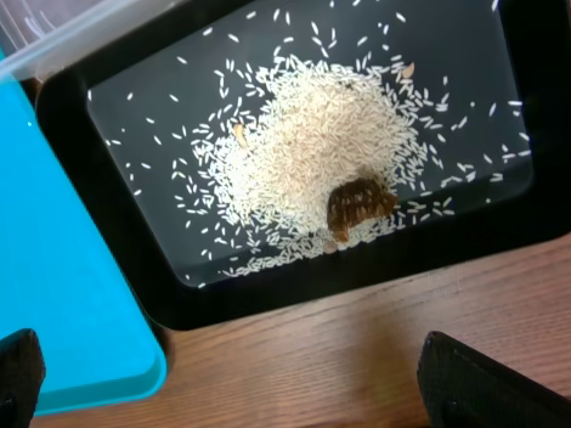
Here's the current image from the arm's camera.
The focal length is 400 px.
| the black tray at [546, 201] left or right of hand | Right. |
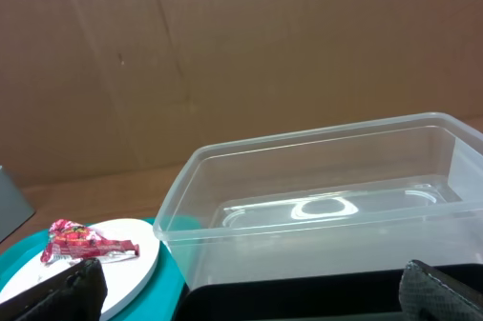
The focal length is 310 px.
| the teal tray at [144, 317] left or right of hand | Left. |
